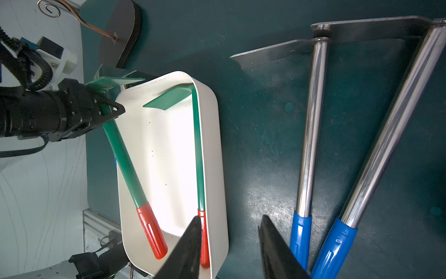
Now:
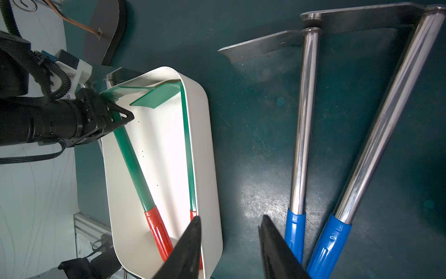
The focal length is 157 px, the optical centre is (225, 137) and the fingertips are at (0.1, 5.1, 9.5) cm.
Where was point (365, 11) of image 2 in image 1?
[374, 23]
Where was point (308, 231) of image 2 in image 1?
[313, 234]
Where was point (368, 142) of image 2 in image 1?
[375, 148]
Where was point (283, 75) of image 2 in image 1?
[292, 82]
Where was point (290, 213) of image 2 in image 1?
[296, 216]
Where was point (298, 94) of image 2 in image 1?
[307, 100]
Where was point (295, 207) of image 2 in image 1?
[301, 209]
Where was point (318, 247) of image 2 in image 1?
[324, 250]
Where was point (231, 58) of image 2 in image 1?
[242, 64]
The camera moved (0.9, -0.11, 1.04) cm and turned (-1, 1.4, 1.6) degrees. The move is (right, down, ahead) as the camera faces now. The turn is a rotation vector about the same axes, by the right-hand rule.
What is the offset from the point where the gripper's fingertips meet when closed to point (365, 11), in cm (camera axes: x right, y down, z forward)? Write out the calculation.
In image 1: (374, 23)
Lens distortion: small
Without the rotation = (374, 23) rotated by (1, -1.4, -1.6) degrees = (366, 17)
Parallax in y = 17 − 11 = 6 px, too small to triangulate
Depth ≈ 17.5 cm
Right of the camera ≈ 15.8 cm
Down from the camera ≈ -13.2 cm
Offset = (right, down, depth) − fingertips = (15.8, -13.2, 17.5) − (0.1, 5.1, 9.5) = (15.7, -18.3, 8.0) cm
If I closed now, would that point be between the fingertips? no
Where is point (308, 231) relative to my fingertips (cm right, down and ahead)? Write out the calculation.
In image 1: (313, 234)
Lens distortion: small
Without the rotation = (313, 234) rotated by (1, -1.4, -1.6) degrees = (310, 227)
Parallax in y = 227 − 231 = -4 px, too small to triangulate
Depth ≈ 24.5 cm
Right of the camera ≈ 13.0 cm
Down from the camera ≈ 13.8 cm
Offset = (right, down, depth) − fingertips = (13.0, 13.8, 24.5) − (0.1, 5.1, 9.5) = (12.9, 8.7, 15.0) cm
If I closed now, would that point be between the fingertips? no
